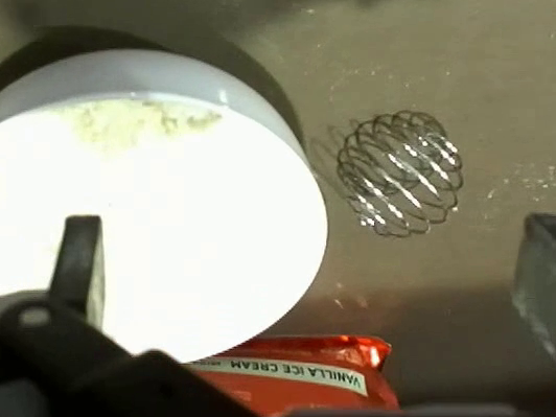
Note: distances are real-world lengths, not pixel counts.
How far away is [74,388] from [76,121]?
187 mm

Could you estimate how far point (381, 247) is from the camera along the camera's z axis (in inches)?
17.27

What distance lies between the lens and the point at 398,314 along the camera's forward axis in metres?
0.48

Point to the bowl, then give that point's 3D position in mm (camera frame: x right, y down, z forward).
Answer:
(187, 230), at (-37, 9, 312)

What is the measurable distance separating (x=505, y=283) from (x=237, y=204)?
0.752 ft

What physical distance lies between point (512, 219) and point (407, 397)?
0.567 ft

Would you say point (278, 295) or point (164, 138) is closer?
point (164, 138)

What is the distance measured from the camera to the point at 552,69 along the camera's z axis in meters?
0.37

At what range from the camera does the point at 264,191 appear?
302 millimetres

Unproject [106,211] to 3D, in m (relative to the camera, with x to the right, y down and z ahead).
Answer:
(-0.068, 0.001, 0.298)

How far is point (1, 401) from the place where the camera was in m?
0.11

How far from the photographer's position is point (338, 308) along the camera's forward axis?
1.548 ft

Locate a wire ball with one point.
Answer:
(399, 174)

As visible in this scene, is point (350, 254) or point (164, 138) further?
point (350, 254)

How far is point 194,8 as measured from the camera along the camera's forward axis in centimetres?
31.7

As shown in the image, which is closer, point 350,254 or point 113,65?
point 113,65

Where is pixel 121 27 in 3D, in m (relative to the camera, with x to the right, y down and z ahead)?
(-0.067, -0.077, 0.318)

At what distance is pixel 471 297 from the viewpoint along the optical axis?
48.1 cm

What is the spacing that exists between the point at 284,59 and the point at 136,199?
0.10 metres
